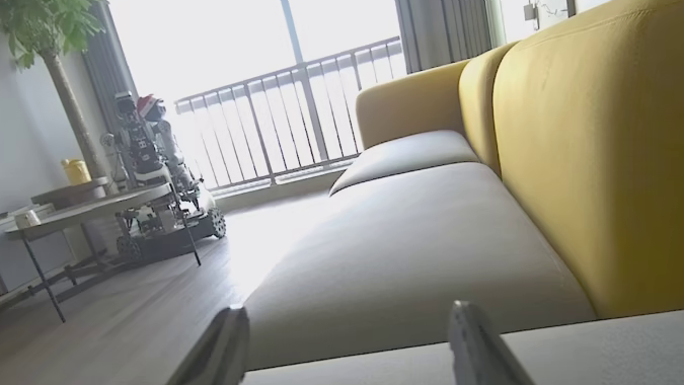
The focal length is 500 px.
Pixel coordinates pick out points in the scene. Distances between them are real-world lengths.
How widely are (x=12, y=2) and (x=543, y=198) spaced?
317.2 centimetres

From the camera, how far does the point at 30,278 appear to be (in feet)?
7.875

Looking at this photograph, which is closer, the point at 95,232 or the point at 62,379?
the point at 62,379

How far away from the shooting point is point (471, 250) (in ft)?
2.564

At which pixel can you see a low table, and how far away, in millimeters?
[100, 204], 2309 millimeters

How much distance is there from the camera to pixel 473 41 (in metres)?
3.201

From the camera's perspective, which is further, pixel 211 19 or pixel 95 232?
pixel 211 19

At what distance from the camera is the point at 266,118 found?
3651 mm

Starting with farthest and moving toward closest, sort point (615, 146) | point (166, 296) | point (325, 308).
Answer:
point (166, 296), point (325, 308), point (615, 146)

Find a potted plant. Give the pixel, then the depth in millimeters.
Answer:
[35, 4], 2892 millimeters

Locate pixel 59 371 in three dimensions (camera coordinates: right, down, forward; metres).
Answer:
(-0.952, 0.602, 1.635)

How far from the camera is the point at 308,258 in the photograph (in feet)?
3.124

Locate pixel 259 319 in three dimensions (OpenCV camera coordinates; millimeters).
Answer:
(-125, 195, 758)

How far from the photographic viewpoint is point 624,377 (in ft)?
1.232

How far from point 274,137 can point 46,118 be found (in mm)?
1456

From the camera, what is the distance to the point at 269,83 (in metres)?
3.591

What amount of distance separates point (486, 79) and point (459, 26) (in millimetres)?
1788

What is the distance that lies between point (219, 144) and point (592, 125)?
11.087 ft

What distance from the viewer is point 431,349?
484 millimetres
